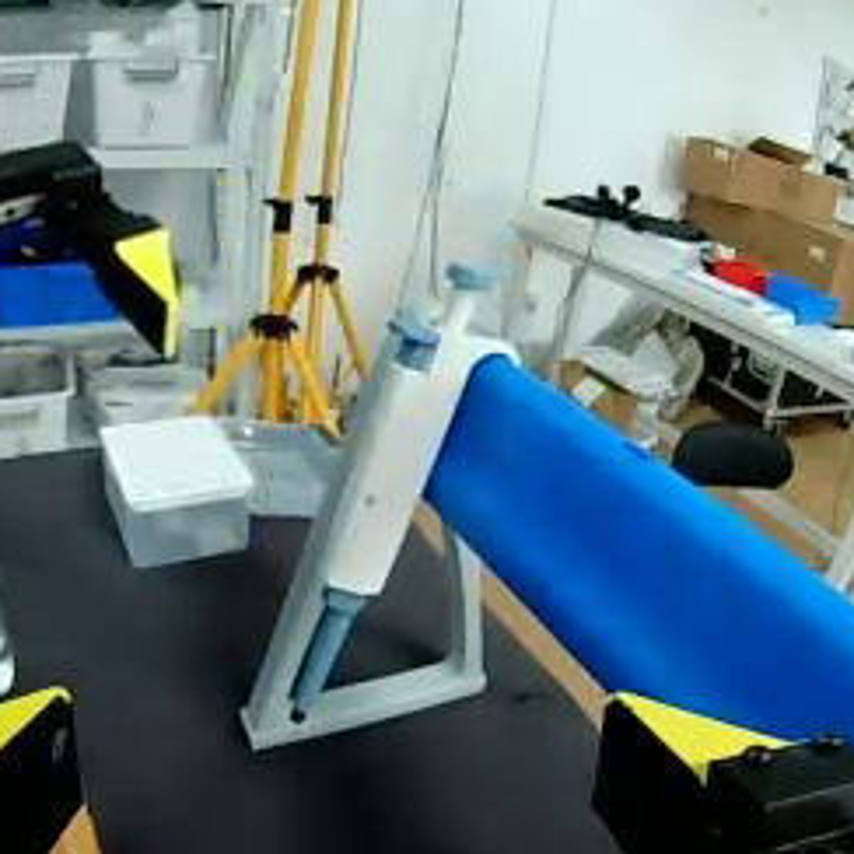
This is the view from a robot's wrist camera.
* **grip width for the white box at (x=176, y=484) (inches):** 4.5
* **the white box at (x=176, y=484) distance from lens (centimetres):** 57.1
